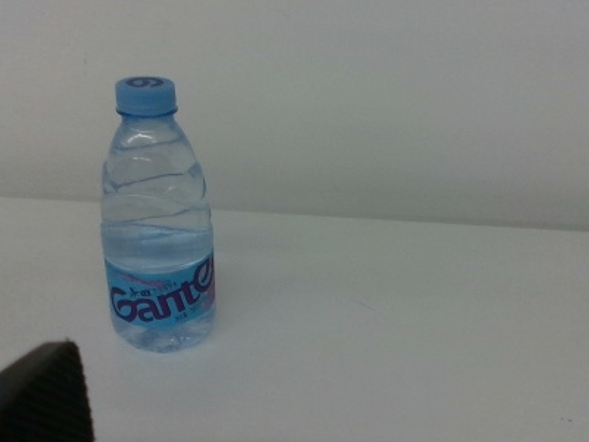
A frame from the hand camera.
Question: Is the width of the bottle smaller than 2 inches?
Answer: no

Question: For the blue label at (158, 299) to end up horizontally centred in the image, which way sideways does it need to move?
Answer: right

